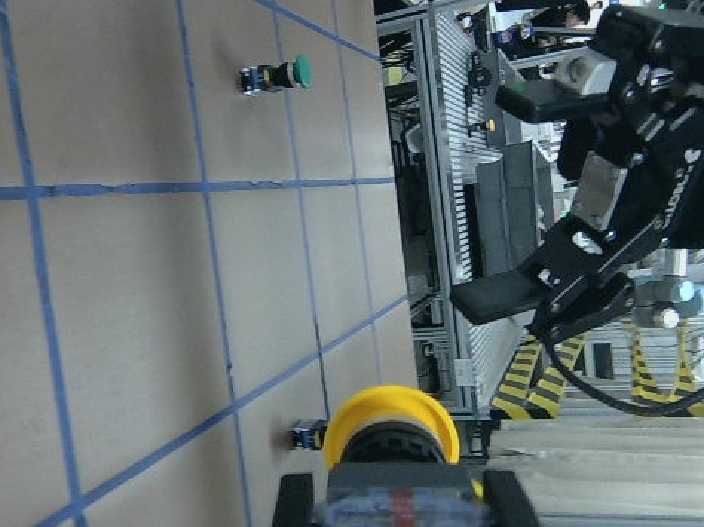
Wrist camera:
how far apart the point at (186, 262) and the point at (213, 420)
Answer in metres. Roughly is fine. 0.17 m
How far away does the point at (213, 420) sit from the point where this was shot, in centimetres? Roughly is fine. 71 cm
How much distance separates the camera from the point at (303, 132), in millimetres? 995 mm
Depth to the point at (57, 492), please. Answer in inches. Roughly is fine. 20 in
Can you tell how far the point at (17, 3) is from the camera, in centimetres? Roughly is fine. 51 cm
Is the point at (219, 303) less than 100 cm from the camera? yes
